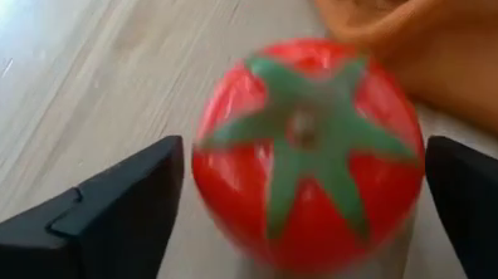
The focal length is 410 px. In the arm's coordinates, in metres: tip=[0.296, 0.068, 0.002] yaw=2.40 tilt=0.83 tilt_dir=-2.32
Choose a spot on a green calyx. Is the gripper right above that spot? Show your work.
Green calyx: at (308, 120)
Going straight down, the gripper lands at: (314, 157)
Error right in the image ~ -0.004 m
Error up in the image ~ 0.001 m
Image right, in the arm's axes = (cos(yaw), sin(yaw)) = (cos(2.40), sin(2.40)) = (-0.737, 0.675)
Image up, in the arm's axes = (-sin(yaw), cos(yaw)) = (-0.675, -0.737)
Move = error right * image right + error up * image up = -0.004 * (-0.737, 0.675) + 0.001 * (-0.675, -0.737) = (0.002, -0.003) m
New position = tip + move = (0.296, 0.068) + (0.002, -0.003) = (0.298, 0.065) m
Distance to move = sqrt(0.002**2 + (-0.003)**2) = 0.004 m
Lined up (within 0.02 m)? 0.004 < 0.02, so yes
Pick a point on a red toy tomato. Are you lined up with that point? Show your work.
Red toy tomato: at (308, 151)
Going straight down, the gripper lands at: (314, 157)
Error right in the image ~ -0.003 m
Error up in the image ~ -0.006 m
Image right, in the arm's axes = (cos(yaw), sin(yaw)) = (cos(2.40), sin(2.40)) = (-0.737, 0.675)
Image up, in the arm's axes = (-sin(yaw), cos(yaw)) = (-0.675, -0.737)
Move = error right * image right + error up * image up = -0.003 * (-0.737, 0.675) + (-0.006) * (-0.675, -0.737) = (0.006, 0.002) m
New position = tip + move = (0.296, 0.068) + (0.006, 0.002) = (0.302, 0.070) m
Distance to move = sqrt(0.006**2 + 0.002**2) = 0.006 m
Lined up (within 0.02 m)? 0.006 < 0.02, so yes
